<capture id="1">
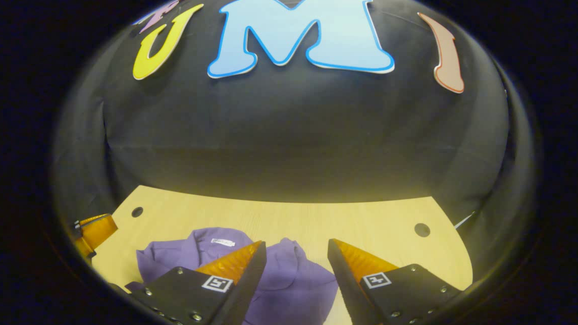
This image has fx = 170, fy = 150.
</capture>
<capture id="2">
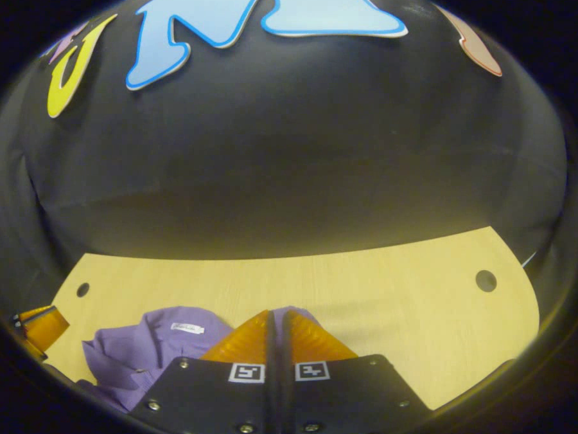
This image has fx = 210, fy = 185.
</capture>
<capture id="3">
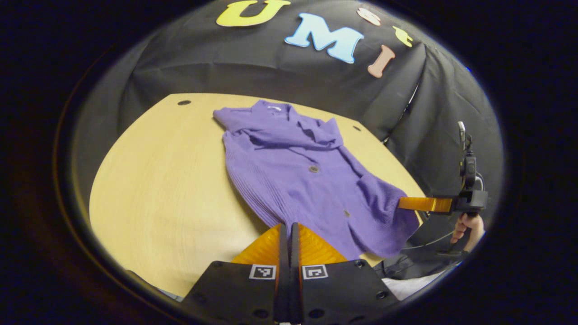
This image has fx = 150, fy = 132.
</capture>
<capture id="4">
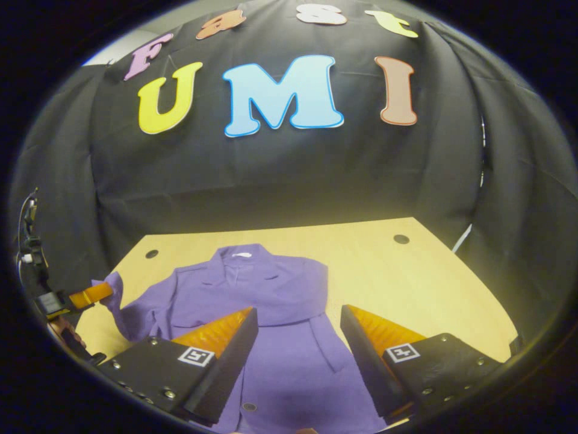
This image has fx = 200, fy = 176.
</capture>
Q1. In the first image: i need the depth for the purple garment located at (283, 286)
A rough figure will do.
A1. The z-distance from the camera to the purple garment located at (283, 286) is 20 cm.

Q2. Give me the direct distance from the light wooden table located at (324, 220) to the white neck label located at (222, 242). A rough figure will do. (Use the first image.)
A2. The straight-line distance between the light wooden table located at (324, 220) and the white neck label located at (222, 242) is 24 cm.

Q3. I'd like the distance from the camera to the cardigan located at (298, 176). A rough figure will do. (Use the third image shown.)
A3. The camera's distance to the cardigan located at (298, 176) comes out to 32 cm.

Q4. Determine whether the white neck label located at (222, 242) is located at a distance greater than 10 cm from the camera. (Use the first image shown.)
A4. Yes

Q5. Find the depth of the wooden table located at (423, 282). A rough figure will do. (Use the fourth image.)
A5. The distance between the lens and the wooden table located at (423, 282) is 36 cm.

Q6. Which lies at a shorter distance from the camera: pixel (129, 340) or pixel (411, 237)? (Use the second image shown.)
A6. Between pixel (411, 237) and pixel (129, 340), the nearer to the camera turns out to be pixel (129, 340).

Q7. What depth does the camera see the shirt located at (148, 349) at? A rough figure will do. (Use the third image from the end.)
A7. From the lens, the shirt located at (148, 349) is about 18 cm away.

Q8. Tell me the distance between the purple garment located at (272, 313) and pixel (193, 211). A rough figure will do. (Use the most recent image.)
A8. Measured in 3D, the distance from the purple garment located at (272, 313) to pixel (193, 211) is 51 cm.

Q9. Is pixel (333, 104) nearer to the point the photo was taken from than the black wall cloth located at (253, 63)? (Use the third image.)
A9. No

